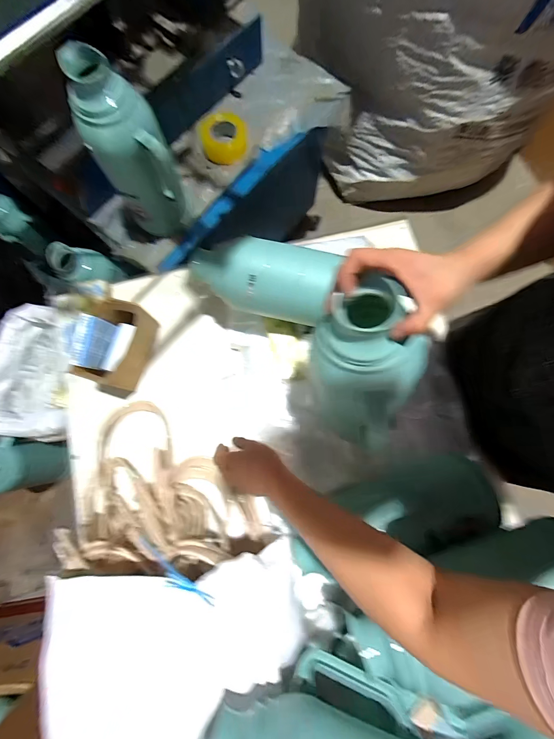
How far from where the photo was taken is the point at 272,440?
60.7 centimetres

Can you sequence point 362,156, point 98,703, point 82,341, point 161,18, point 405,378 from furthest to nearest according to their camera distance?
point 362,156 → point 161,18 → point 82,341 → point 98,703 → point 405,378

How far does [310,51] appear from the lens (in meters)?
1.447

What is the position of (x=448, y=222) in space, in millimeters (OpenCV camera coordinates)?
(930, -795, 1570)

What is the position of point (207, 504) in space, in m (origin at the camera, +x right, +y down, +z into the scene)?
(-0.151, 0.293, 0.629)

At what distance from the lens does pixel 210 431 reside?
27.70 inches

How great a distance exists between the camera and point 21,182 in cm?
109.4

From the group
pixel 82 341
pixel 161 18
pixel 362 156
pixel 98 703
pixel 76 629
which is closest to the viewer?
pixel 98 703

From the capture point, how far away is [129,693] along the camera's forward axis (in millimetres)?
410

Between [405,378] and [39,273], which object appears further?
[39,273]

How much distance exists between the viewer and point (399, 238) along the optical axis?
32.87 inches

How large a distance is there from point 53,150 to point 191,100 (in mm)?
416

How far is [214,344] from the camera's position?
739 millimetres

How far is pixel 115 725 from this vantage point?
1.281ft

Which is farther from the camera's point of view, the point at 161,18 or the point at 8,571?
the point at 8,571

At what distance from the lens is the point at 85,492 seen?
629 millimetres

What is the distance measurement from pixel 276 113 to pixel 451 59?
591 millimetres

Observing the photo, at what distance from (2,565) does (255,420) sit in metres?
1.177

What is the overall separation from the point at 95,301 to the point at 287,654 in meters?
0.799

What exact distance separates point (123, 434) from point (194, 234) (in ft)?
1.885

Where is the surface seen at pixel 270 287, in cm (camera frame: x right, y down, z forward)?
(-1.3, -16.4, 57.7)

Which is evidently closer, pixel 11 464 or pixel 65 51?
pixel 65 51

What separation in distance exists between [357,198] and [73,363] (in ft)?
4.910
